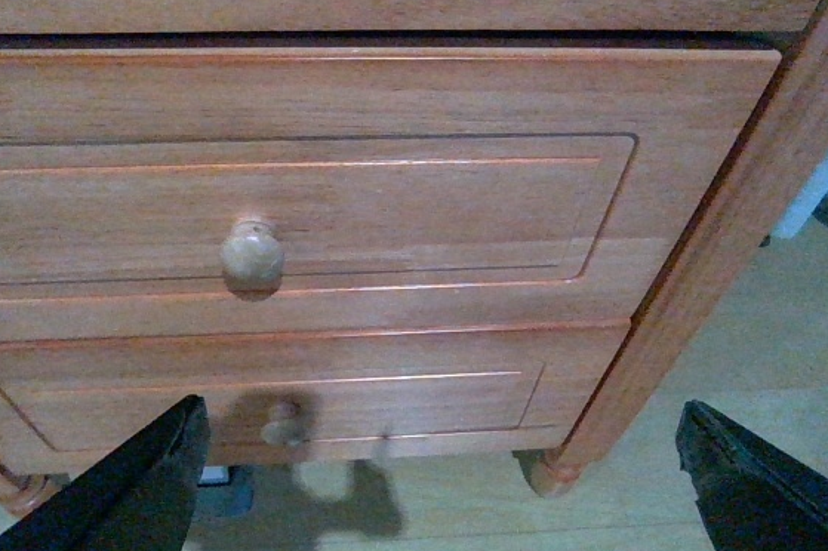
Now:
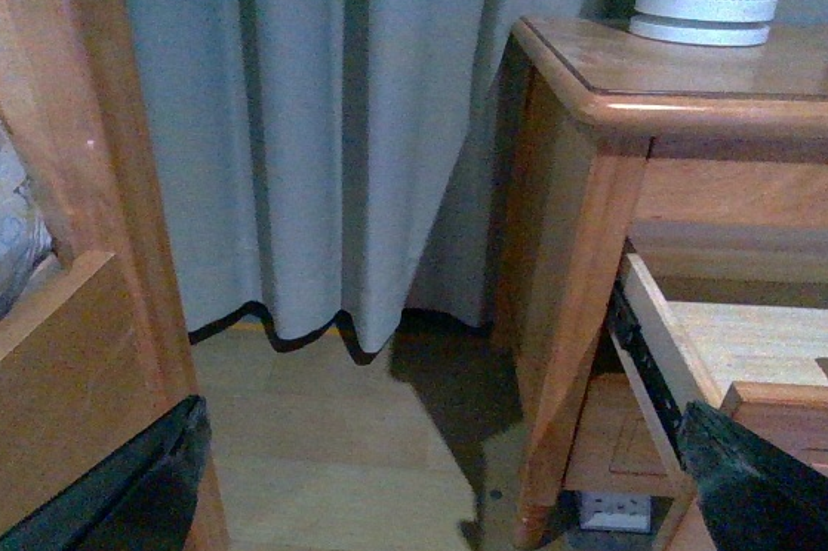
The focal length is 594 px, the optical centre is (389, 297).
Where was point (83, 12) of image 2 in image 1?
out of view
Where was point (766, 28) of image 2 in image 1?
out of view
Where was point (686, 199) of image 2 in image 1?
out of view
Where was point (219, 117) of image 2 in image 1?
out of view
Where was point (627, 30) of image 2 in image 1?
out of view
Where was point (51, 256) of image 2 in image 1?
out of view
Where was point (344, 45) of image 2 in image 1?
out of view
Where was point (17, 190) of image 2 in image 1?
out of view
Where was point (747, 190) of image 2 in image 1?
out of view
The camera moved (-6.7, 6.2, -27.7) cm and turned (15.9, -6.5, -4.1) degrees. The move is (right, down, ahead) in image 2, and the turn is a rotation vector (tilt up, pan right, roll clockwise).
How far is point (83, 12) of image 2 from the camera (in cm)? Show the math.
Same point in image 1: out of view, so can't triangulate
Estimated depth ≈ 32.1 cm
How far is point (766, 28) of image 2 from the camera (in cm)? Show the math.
Same point in image 1: out of view, so can't triangulate
Estimated depth ≈ 55.7 cm
